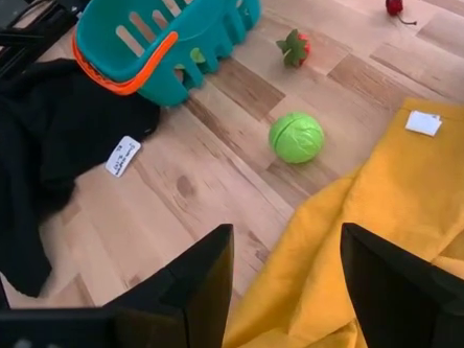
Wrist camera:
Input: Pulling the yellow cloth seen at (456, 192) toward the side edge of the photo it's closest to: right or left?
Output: Right
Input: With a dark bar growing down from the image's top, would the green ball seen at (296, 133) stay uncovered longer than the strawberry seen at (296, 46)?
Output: Yes
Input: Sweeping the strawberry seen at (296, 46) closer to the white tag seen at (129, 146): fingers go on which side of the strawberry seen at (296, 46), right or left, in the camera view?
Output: Right
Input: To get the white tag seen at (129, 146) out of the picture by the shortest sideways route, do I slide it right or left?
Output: Left
